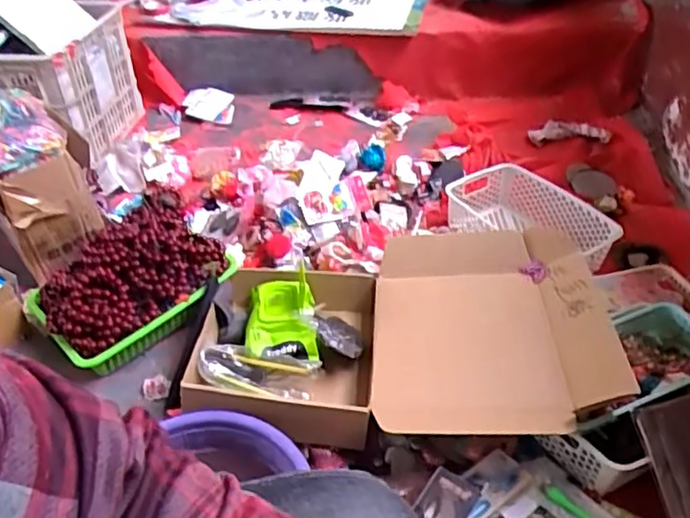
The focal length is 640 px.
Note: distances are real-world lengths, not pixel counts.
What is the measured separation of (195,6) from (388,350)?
151.5 cm

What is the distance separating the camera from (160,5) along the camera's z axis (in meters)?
2.196

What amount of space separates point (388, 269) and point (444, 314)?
0.144m

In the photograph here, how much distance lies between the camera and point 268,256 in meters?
1.274

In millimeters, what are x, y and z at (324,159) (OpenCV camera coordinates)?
(-45, -211, 1352)

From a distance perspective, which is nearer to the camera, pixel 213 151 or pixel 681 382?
pixel 681 382

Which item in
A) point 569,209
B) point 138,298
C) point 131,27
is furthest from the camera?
point 131,27

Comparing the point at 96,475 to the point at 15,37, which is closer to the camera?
the point at 96,475

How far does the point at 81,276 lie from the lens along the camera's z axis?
3.527 ft

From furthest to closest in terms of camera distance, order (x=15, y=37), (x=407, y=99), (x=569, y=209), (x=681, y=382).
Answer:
(x=407, y=99) > (x=15, y=37) > (x=569, y=209) > (x=681, y=382)

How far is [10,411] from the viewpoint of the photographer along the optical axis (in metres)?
0.254

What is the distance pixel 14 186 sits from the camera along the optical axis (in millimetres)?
1115

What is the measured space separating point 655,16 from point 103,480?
1.644 m

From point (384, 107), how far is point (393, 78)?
0.118 m

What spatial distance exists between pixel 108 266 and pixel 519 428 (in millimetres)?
711

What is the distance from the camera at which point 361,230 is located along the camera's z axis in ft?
4.132

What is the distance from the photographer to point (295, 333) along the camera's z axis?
3.336 ft

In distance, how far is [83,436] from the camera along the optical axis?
0.945 ft

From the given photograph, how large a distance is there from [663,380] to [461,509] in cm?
34.2

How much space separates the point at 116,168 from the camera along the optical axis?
157.0 cm

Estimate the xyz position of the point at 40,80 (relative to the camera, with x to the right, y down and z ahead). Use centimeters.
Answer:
(-72.2, -42.4, 146.2)

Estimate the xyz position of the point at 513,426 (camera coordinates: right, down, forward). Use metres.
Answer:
(0.202, 0.201, 0.780)

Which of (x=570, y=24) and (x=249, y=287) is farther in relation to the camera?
(x=570, y=24)
